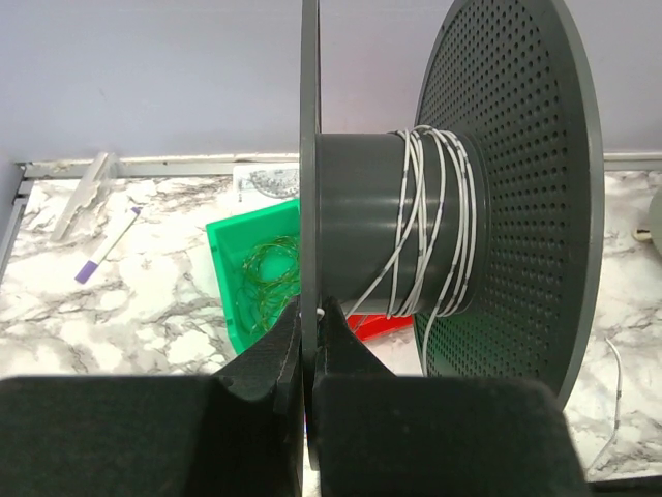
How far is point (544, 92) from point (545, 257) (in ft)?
0.15

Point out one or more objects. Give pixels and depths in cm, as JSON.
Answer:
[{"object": "green bin", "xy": [230, 238], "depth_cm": 50.0}, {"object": "spool", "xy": [357, 217], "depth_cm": 14.7}]

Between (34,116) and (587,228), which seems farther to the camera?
(34,116)

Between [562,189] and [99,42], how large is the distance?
0.51m

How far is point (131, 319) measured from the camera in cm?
51.6

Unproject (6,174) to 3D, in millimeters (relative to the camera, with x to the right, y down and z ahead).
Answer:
(-504, -121, 616)

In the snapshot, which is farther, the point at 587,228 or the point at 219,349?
the point at 219,349

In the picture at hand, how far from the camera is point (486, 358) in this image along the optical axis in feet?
0.49

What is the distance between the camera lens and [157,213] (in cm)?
57.5

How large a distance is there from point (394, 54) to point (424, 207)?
0.38 metres

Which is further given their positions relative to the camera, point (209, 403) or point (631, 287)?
point (631, 287)

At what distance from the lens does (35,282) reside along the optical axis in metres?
0.54

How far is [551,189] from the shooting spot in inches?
4.38

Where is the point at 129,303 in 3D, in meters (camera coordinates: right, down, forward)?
(-0.266, 0.065, 0.524)

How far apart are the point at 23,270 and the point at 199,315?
257 mm

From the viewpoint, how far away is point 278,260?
54.1cm

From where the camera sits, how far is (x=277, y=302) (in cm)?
51.8

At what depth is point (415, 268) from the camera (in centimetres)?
15.3
